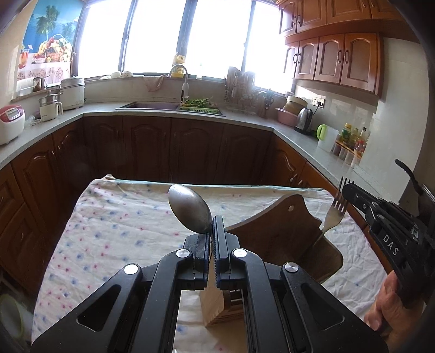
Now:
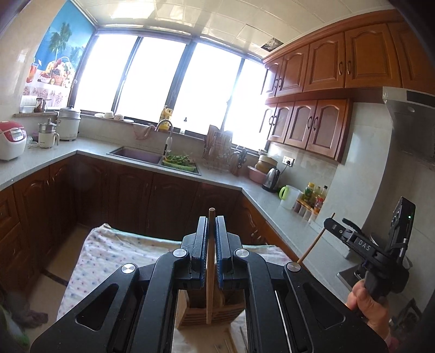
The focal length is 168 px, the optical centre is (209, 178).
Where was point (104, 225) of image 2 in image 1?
[106, 177]
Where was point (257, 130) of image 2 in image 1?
[281, 70]
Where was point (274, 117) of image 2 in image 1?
[298, 55]
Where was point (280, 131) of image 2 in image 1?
[308, 68]
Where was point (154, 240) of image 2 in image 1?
[171, 185]
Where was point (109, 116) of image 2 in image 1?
[116, 75]
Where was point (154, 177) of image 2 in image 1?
[171, 124]
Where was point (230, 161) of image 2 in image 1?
[256, 103]
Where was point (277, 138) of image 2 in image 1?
[305, 75]
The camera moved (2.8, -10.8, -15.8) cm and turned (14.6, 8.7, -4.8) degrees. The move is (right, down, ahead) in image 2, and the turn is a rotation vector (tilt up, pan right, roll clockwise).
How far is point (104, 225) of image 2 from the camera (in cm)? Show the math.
Match in image 1: (106, 177)
Lens distortion: too large to triangulate
Depth ≈ 52.4 cm
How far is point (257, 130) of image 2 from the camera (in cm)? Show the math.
Match in image 1: (281, 70)
Lens distortion: too large to triangulate
Depth ≈ 186.0 cm
